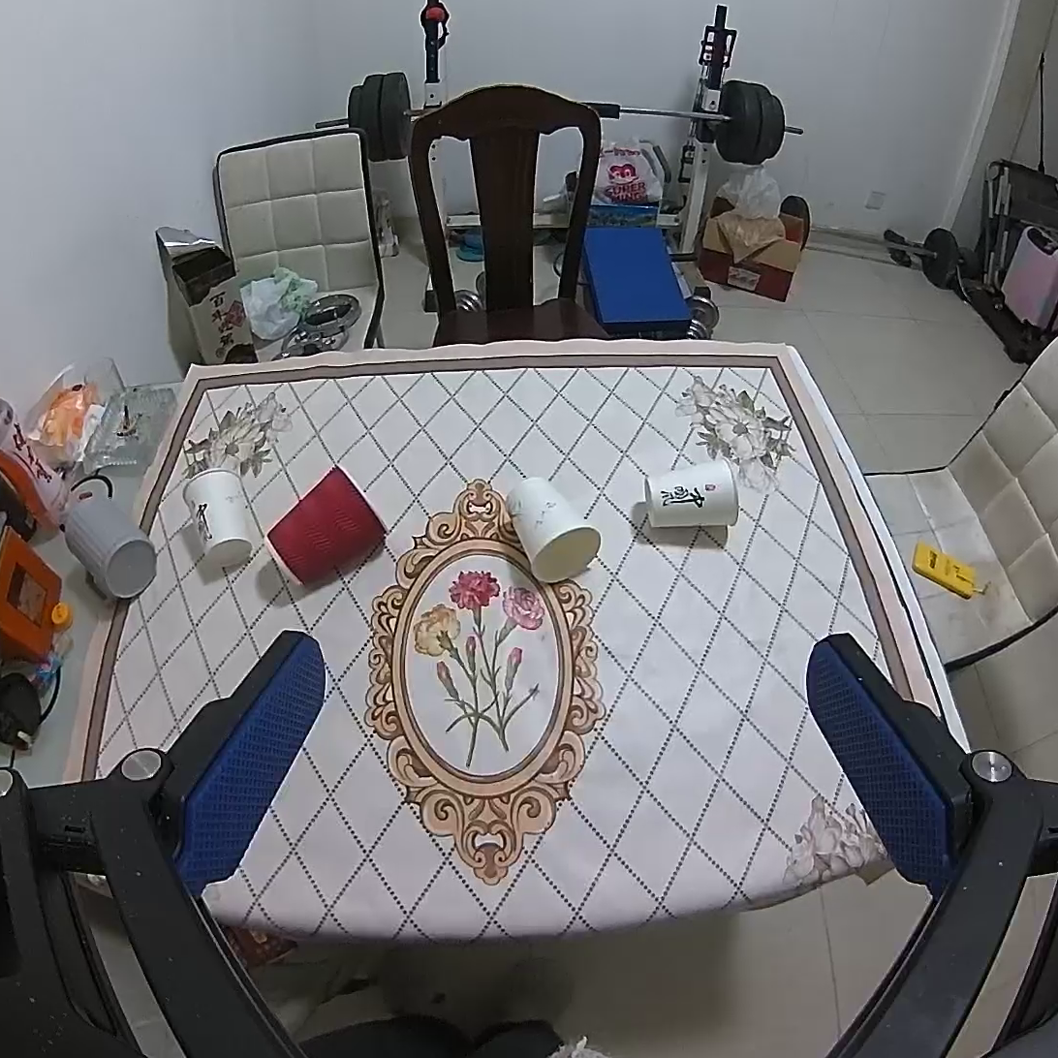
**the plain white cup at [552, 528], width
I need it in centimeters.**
The plain white cup at [552, 528]: about 6.4 cm.

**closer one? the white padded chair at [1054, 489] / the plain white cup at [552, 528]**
The plain white cup, it seems.

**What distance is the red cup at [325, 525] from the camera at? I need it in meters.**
Estimated at 0.538 m.

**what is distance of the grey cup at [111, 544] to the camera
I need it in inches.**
19.3 in or so.

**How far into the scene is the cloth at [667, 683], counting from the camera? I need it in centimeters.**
52.2 cm or so.

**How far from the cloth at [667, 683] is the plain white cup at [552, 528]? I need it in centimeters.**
Close to 18.0 cm.

